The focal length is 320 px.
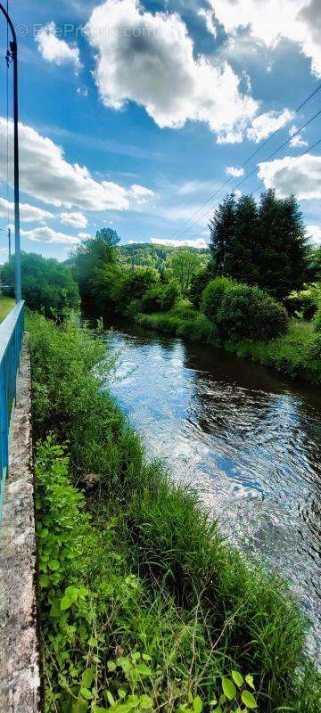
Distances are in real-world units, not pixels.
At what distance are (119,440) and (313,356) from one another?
899cm

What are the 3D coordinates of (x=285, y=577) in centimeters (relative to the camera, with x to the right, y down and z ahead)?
(129, 227, 324)

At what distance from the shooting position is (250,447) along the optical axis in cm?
632

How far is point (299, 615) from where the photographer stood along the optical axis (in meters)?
2.49

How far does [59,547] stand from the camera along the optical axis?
2186 mm

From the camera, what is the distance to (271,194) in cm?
2477

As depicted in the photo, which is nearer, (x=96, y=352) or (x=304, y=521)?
(x=304, y=521)

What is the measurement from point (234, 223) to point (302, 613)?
28442mm

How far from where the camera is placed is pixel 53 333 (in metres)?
7.24

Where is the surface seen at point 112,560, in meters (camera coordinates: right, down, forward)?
(-0.41, 1.73, 2.69)

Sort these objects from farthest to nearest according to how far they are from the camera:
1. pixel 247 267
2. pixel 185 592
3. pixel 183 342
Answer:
pixel 247 267
pixel 183 342
pixel 185 592

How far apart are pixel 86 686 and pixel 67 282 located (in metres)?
19.0

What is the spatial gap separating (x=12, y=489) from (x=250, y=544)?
9.26 feet

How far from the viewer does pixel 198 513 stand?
351 centimetres

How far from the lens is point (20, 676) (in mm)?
1274

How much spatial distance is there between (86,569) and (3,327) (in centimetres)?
223

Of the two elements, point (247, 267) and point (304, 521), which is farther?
point (247, 267)

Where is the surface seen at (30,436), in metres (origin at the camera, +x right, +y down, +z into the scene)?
(-1.30, 0.80, 3.17)

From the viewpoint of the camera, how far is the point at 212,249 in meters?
28.6

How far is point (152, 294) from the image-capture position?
31188mm

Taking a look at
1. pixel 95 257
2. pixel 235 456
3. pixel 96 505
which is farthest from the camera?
pixel 95 257

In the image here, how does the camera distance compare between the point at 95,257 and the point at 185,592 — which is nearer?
the point at 185,592

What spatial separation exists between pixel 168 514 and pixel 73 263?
57.4m
